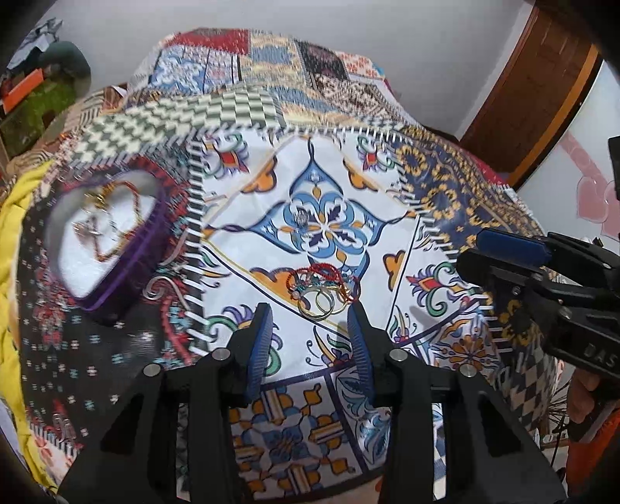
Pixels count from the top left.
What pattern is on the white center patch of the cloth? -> Ornate floral motifs
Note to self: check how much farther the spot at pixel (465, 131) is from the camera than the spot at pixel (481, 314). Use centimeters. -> With the spot at pixel (481, 314) set to zero depth, the spot at pixel (465, 131) sits at 152.5cm.
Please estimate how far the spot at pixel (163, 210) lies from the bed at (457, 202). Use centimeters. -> The estimated distance from the bed at (457, 202) to the spot at pixel (163, 210) is 25.3cm.
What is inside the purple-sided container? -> Tangled jewelry-like strands
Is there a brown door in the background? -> Yes, at the upper right
